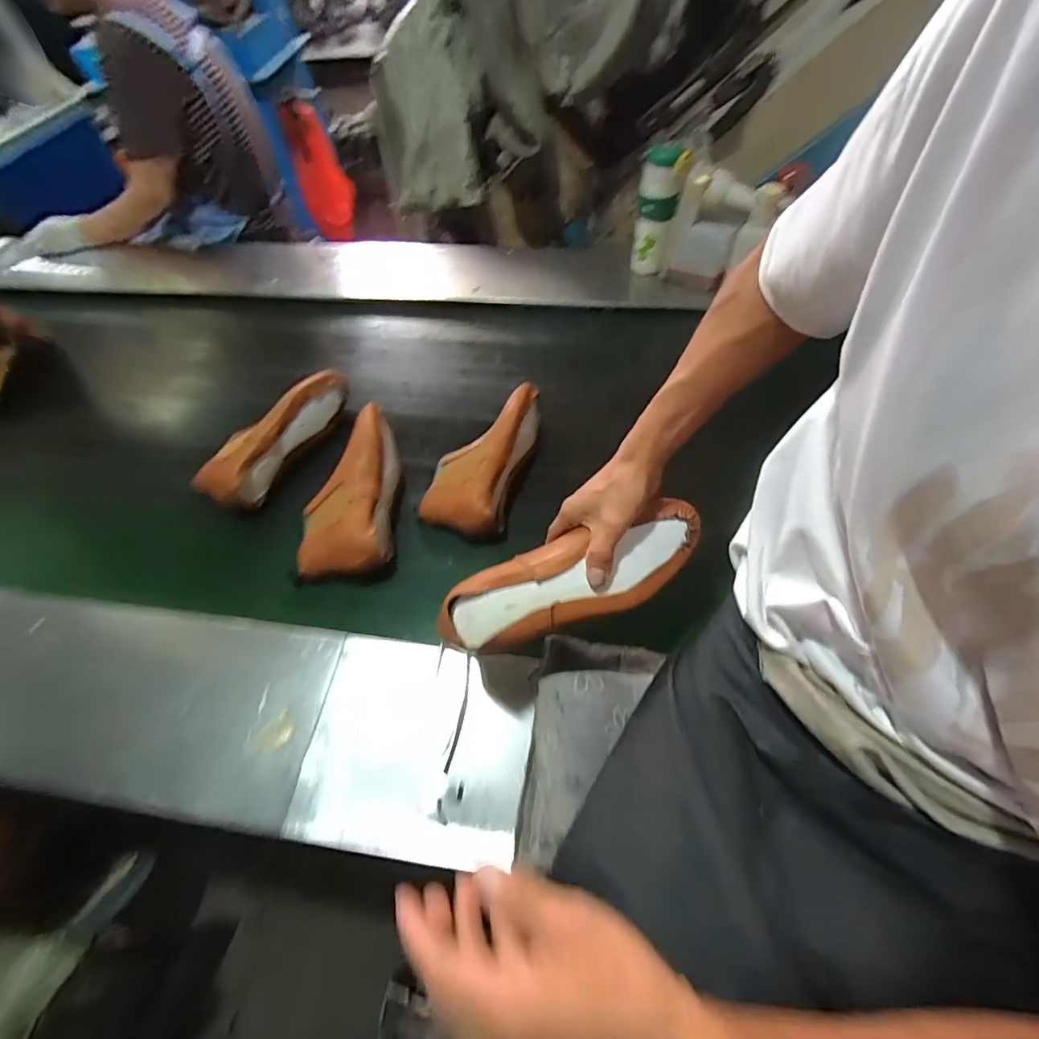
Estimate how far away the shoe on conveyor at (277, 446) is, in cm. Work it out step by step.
Edge pixels: (341, 373), (216, 502)
True size ~ 31.6 cm
Size in pixels = sqrt((341 - 216)**2 + (502 - 373)**2) = 180 px
Focal length ~ 480 px
Distance from the camera = focal length * true size / size in pixels = 480 * 31.6 / 180 = 84.3 cm
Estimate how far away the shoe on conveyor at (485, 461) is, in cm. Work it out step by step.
Edge pixels: (523, 382), (463, 537)
True size ~ 26.7 cm
Size in pixels = sqrt((523 - 463)**2 + (537 - 382)**2) = 166 px
Distance from the camera = focal length * true size / size in pixels = 480 * 26.7 / 166 = 77.2 cm
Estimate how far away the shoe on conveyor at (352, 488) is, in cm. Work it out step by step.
Edge pixels: (367, 403), (351, 576)
True size ~ 27.2 cm
Size in pixels = sqrt((367 - 351)**2 + (576 - 403)**2) = 174 px
Distance from the camera = focal length * true size / size in pixels = 480 * 27.2 / 174 = 75.0 cm
